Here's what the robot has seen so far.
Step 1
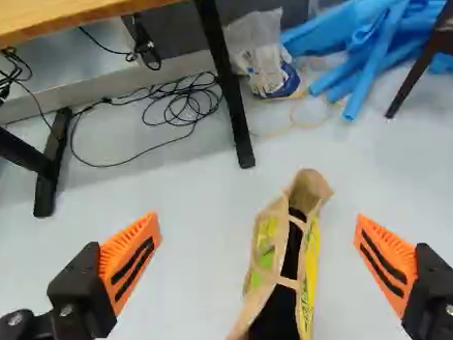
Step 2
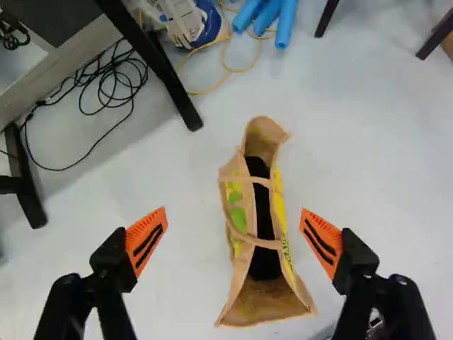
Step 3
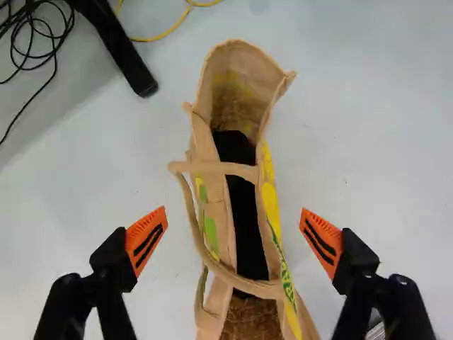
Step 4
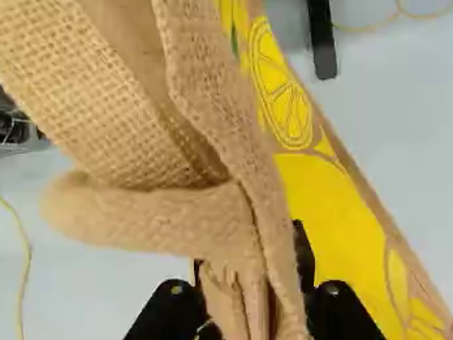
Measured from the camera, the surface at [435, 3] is 34.1 in away.
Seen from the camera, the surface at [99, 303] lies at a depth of 52.7 in.
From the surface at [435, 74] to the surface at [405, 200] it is 15.4 in.
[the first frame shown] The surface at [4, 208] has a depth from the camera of 47.8 in.
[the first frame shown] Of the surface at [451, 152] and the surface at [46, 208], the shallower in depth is the surface at [451, 152].
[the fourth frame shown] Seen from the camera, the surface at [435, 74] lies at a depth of 34.5 in.
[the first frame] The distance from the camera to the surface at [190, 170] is 43.2 in.
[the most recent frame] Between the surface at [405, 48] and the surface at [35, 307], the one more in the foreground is the surface at [405, 48].
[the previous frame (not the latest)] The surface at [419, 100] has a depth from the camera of 18.9 in.
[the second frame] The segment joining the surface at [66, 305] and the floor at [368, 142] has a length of 34.3 in.
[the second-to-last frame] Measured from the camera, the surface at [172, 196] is 20.2 in away.
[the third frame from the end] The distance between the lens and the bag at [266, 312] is 14.6 in.
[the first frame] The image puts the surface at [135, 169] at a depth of 45.7 in.
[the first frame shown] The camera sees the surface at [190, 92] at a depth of 51.8 in.
